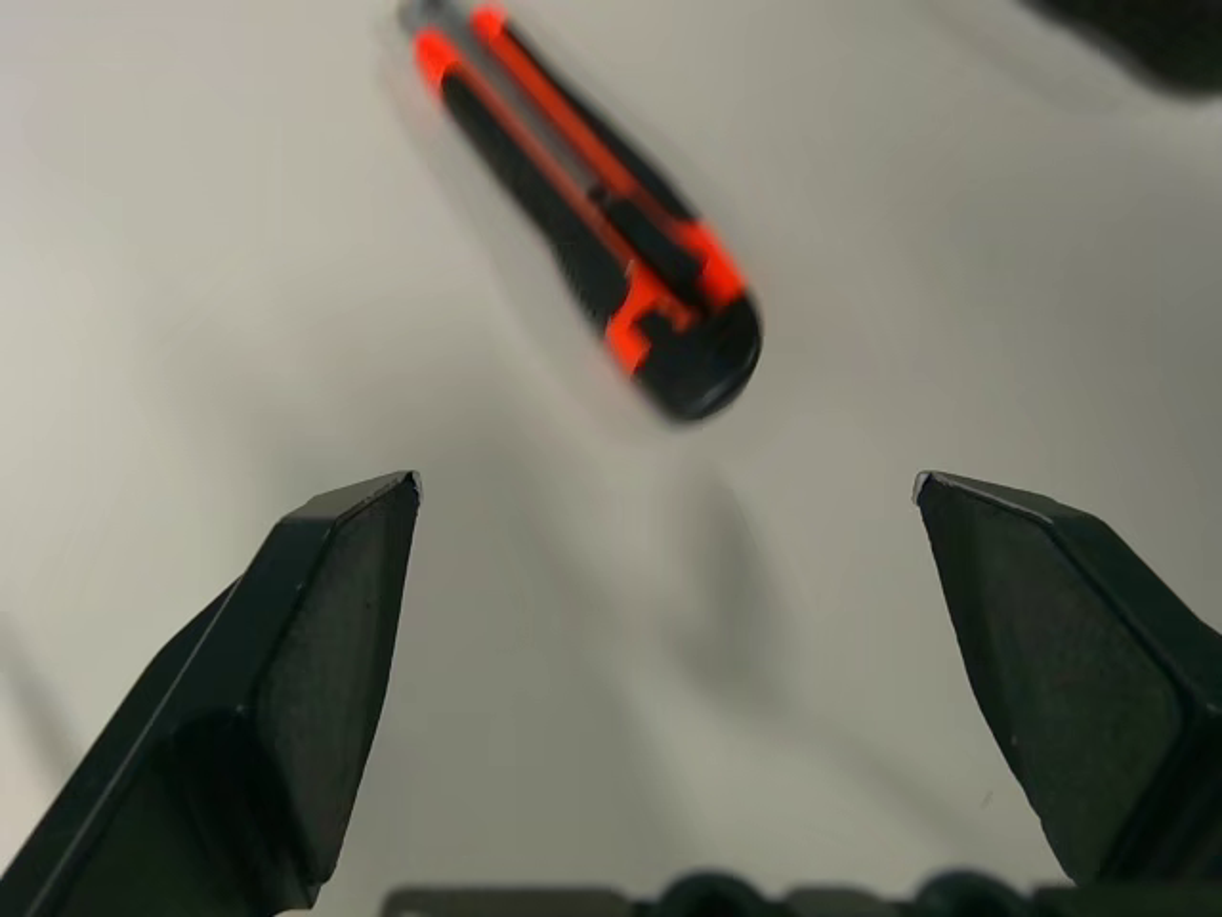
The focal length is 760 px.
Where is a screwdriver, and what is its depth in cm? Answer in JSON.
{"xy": [652, 276], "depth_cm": 18.4}
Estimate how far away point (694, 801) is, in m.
0.155
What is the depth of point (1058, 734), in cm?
7.3
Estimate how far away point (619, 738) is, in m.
0.157
